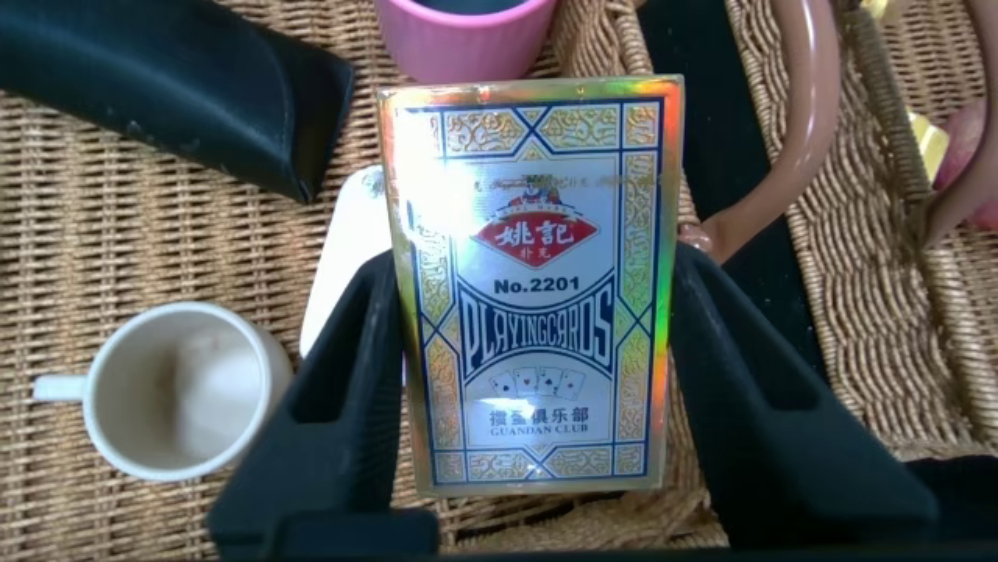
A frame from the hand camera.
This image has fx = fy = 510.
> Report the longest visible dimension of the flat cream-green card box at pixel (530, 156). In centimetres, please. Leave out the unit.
9.4
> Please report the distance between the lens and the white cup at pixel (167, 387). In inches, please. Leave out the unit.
7.4
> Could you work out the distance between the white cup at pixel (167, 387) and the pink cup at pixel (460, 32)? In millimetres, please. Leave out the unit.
176
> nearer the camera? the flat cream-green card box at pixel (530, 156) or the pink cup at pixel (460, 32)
flat cream-green card box
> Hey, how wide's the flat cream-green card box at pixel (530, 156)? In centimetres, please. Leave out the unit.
5.9
